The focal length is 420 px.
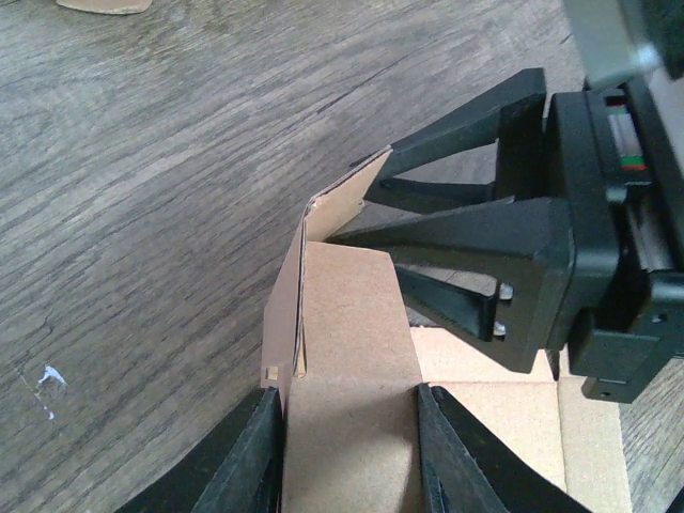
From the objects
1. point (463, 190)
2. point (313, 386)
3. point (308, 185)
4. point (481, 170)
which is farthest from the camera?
point (481, 170)

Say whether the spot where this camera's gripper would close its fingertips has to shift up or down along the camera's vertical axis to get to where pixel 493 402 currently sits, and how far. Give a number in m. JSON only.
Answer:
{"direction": "down", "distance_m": 0.040}

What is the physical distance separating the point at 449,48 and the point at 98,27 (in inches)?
8.35

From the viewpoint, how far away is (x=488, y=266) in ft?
0.37

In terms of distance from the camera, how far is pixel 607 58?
89 millimetres

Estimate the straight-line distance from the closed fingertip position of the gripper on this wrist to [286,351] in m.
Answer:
0.02

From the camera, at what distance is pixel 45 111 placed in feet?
0.70

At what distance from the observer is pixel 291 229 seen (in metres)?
0.23

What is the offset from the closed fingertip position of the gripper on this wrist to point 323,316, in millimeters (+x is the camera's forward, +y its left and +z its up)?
(5, 6, 21)

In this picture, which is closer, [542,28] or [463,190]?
[463,190]

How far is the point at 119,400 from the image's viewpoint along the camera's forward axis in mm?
190

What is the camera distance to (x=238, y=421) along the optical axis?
76 millimetres

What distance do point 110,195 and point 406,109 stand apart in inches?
6.88

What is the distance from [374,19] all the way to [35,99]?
0.20 metres

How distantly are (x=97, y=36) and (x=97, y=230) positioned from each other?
0.369 feet

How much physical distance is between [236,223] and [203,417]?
3.81 inches

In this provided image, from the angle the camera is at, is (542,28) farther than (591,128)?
Yes

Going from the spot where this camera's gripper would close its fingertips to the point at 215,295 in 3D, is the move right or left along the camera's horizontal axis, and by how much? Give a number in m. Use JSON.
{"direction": "left", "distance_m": 0.066}

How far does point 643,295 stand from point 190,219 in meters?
0.19

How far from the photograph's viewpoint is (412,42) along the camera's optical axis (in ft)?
0.89

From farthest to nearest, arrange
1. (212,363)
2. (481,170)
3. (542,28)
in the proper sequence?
1. (542,28)
2. (481,170)
3. (212,363)

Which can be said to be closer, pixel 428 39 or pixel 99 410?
pixel 99 410

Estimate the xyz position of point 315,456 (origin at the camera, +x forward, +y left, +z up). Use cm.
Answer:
(8.3, 0.6, -3.9)

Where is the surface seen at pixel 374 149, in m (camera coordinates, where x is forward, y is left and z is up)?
(0.247, -0.017, 0.066)

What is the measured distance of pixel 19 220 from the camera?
19.9 cm

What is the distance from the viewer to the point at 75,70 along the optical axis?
22.2 centimetres

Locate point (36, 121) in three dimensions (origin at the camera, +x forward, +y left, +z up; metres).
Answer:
(0.212, 0.159, 0.071)
